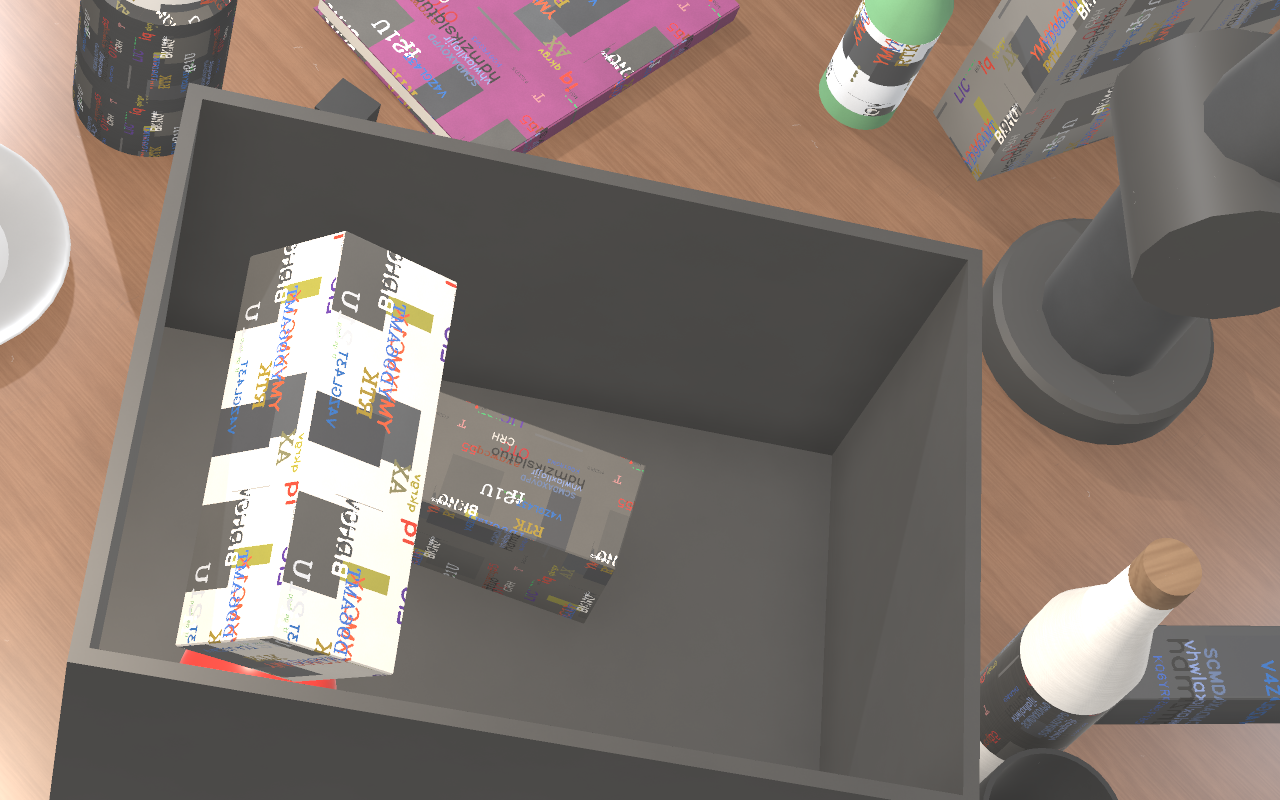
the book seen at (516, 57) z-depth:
1.5 m
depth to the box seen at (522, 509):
1.3 m
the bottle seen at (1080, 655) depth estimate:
1.2 m
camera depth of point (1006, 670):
1.3 m
